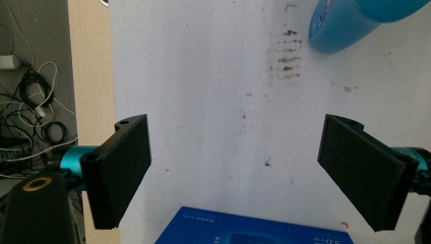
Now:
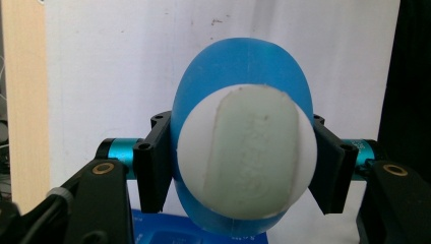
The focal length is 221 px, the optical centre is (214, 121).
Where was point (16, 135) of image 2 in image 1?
[84, 135]
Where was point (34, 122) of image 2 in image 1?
[100, 123]
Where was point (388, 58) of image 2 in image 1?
out of view
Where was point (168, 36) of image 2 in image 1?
[236, 26]
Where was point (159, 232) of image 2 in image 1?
[235, 235]
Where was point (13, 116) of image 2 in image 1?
[81, 118]
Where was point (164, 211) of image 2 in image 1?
[233, 212]
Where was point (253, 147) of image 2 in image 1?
out of view
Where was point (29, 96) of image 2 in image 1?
[95, 97]
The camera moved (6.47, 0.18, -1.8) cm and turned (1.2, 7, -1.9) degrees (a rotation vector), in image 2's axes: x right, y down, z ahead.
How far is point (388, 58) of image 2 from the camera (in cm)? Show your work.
Match in image 1: out of view, so can't triangulate
Depth ≈ 30.0 cm
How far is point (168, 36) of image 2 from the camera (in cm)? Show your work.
Match in image 1: (236, 26)
Lens distortion: small
Without the rotation = (236, 26) rotated by (-1.2, -7, 1.9) degrees = (212, 32)
Disparity in x = 212 − 168 = 44 px
Pixels from centre = 212 − 214 = -2 px
Depth = (focal length × move right − pixels from centre × move ahead) / disparity = (221 × 6.47 − (-2) × (-1.8)) / 44 = (1429.87 − 3.6) / 44 = 1426.27 / 44 = 32.4 cm
